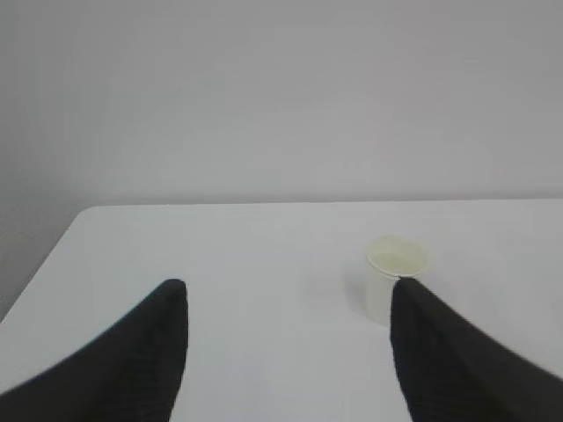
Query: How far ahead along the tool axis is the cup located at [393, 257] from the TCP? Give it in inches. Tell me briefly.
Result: The cup located at [393, 257] is 13.9 in ahead.
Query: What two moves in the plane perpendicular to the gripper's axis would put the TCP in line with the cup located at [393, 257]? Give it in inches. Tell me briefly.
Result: It's 5.0 in to the right and 7.0 in down.
